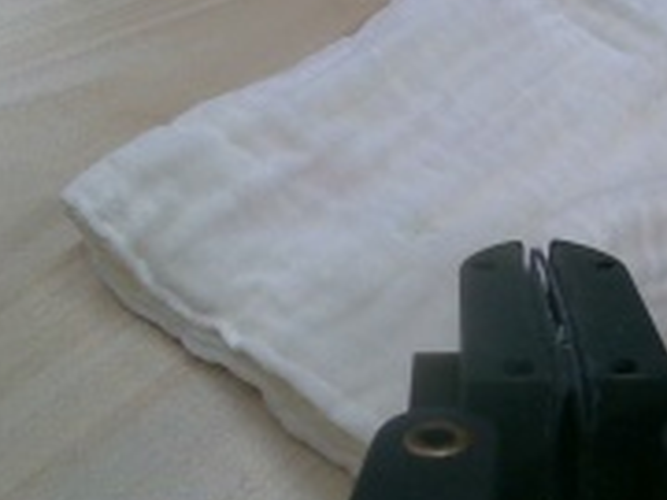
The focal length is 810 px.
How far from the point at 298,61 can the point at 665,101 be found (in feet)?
0.30

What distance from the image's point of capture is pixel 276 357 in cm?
13.8

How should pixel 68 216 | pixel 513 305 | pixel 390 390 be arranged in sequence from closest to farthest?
pixel 513 305
pixel 390 390
pixel 68 216

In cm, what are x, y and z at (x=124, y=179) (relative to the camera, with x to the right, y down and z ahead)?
(-3.6, -1.3, 15.1)

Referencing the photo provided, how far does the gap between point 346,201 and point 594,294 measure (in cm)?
7.5

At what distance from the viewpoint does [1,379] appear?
14.0cm

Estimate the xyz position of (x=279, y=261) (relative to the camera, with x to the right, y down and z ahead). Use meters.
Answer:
(-0.009, 0.002, 0.148)

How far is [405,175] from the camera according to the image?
0.16 meters

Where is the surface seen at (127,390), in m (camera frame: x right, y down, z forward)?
(-0.034, 0.024, 0.141)

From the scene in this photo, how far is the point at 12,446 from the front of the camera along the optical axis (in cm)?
13.3

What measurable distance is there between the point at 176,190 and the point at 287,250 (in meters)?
0.02

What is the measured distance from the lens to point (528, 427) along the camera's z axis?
2.99 inches

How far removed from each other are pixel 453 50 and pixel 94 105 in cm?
7.9

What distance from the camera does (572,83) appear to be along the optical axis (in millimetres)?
186

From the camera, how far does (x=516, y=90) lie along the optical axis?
0.18 metres

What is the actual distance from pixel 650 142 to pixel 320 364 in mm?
99

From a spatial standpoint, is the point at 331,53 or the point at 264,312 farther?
the point at 331,53

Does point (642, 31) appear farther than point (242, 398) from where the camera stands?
Yes

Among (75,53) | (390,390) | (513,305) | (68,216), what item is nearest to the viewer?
(513,305)

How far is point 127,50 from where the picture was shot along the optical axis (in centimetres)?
19.1

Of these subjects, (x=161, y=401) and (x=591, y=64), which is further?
(x=591, y=64)

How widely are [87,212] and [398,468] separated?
97 mm

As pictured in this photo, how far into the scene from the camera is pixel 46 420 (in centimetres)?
13.6
